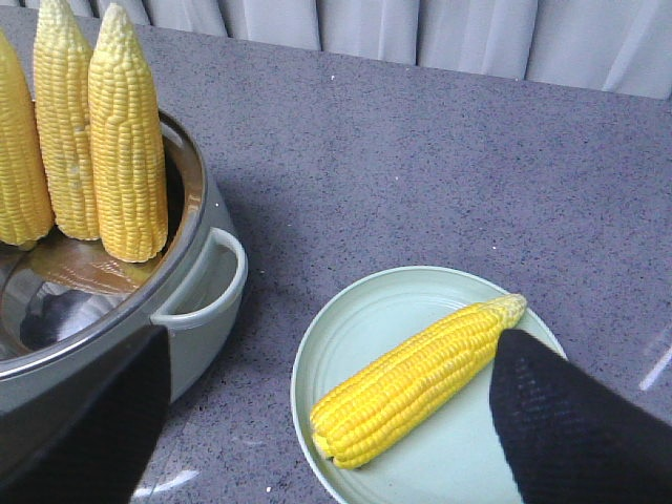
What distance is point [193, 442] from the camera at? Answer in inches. 14.9 in
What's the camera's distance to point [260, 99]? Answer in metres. 0.616 m
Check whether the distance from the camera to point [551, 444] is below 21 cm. Yep
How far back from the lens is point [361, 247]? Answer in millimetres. 476 mm
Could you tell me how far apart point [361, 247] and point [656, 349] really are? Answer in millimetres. 245 mm
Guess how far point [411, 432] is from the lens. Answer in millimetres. 366 mm
